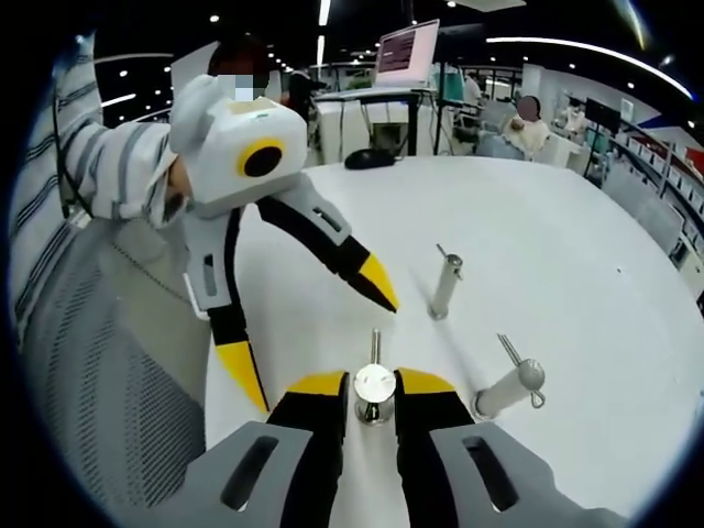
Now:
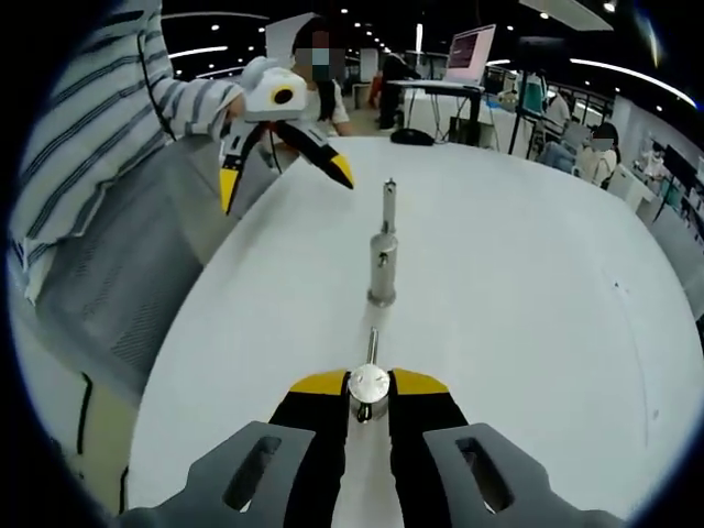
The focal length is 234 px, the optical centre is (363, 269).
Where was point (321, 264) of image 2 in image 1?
hidden
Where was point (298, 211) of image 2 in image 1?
[287, 308]
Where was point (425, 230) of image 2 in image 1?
[467, 291]
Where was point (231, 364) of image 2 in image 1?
out of view
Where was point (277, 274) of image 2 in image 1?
hidden
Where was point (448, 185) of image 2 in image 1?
[445, 215]
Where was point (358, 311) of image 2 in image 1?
hidden
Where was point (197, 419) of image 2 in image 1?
out of view
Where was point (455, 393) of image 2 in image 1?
[569, 447]
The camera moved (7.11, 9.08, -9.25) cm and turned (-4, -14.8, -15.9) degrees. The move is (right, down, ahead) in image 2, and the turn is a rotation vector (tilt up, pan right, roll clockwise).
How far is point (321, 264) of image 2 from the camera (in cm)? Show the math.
Match in image 1: hidden, so can't triangulate
Depth ≈ 24.4 cm
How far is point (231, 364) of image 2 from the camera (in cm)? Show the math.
Match in image 1: out of view, so can't triangulate
Depth ≈ 16.6 cm
